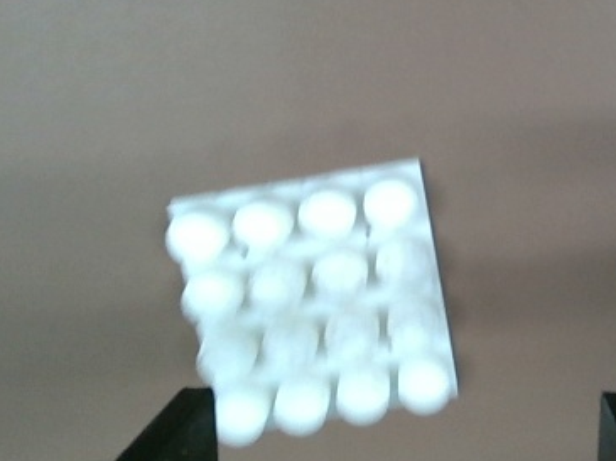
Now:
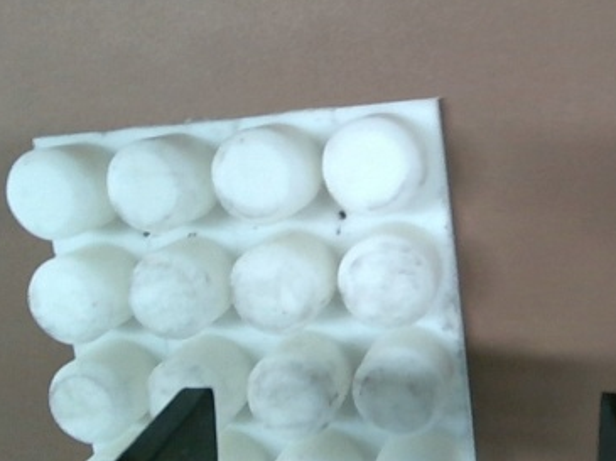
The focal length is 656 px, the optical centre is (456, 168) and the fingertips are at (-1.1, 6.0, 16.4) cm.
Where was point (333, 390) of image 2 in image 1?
[373, 334]
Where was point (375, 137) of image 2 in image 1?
[391, 190]
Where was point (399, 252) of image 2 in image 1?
[409, 251]
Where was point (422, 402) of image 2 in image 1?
[425, 334]
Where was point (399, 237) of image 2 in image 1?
[408, 242]
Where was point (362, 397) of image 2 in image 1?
[392, 334]
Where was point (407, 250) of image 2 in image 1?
[414, 249]
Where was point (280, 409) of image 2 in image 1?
[346, 347]
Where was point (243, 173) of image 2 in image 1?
[319, 214]
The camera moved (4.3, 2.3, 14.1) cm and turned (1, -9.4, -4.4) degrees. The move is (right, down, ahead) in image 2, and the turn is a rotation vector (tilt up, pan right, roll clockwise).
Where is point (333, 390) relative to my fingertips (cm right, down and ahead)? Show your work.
In image 1: (373, 334)
Lens distortion: small
With the camera's turn undone = (373, 334) rotated by (-1, 9.4, 4.4) degrees = (468, 342)
Parallax in x = 468 - 333 = 135 px
Pixels from centre = 468 - 456 = 12 px
Depth = (focal length * move right - pixels from centre * move ahead) / parallax = (656 * 4.3 - 12 * 14.1) / 135 = (2820.8 - 169.2) / 135 = 2651.6 / 135 = 19.6 cm
Right of the camera = (x - centre x) * depth / focal length = (333 - 456) * 19.6 / 656 = -3.7 cm
Down from the camera = (y - centre y) * depth / focal length = (390 - 168) * 19.6 / 656 = 6.6 cm
From the fingertips = (right, down, depth) - fingertips = (-3.7, 6.6, 19.6) - (-1.1, 6.0, 16.4) = (-2.6, 0.6, 3.2) cm
Would the fingertips close on that exact spot? no
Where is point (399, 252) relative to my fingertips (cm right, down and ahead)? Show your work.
In image 1: (409, 251)
Lens distortion: small
With the camera's turn undone = (409, 251) rotated by (-1, 9.4, 4.4) degrees = (510, 263)
Parallax in x = 510 - 399 = 111 px
Pixels from centre = 510 - 456 = 54 px
Depth = (focal length * move right - pixels from centre * move ahead) / parallax = (656 * 4.3 - 54 * 14.1) / 111 = (2820.8 - 761.4) / 111 = 2059.4 / 111 = 18.6 cm
Right of the camera = (x - centre x) * depth / focal length = (399 - 456) * 18.6 / 656 = -1.6 cm
Down from the camera = (y - centre y) * depth / focal length = (252 - 168) * 18.6 / 656 = 2.4 cm
From the fingertips = (right, down, depth) - fingertips = (-1.6, 2.4, 18.6) - (-1.1, 6.0, 16.4) = (-0.5, -3.6, 2.2) cm
Would the fingertips close on that exact spot? no
